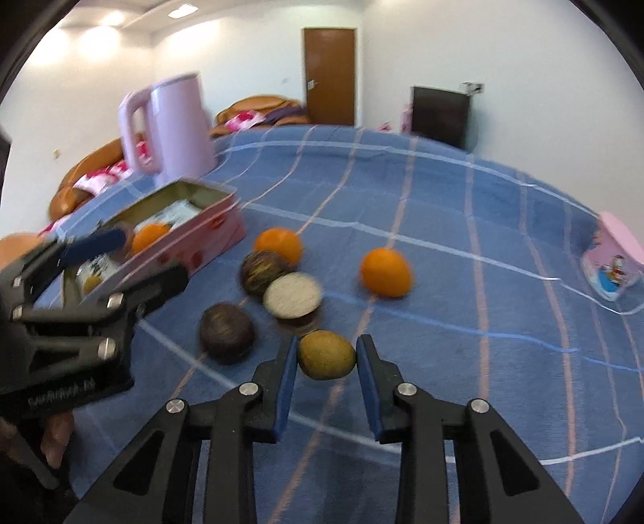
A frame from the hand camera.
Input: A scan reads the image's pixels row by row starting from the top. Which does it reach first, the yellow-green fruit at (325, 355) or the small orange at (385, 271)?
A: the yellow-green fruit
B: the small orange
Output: B
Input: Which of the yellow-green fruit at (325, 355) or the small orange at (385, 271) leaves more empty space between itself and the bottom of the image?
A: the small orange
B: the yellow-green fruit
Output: A
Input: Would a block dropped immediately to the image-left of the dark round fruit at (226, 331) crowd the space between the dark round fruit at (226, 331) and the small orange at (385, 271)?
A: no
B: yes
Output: A
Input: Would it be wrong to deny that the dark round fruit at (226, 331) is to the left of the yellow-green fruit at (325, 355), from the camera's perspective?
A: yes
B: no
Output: A
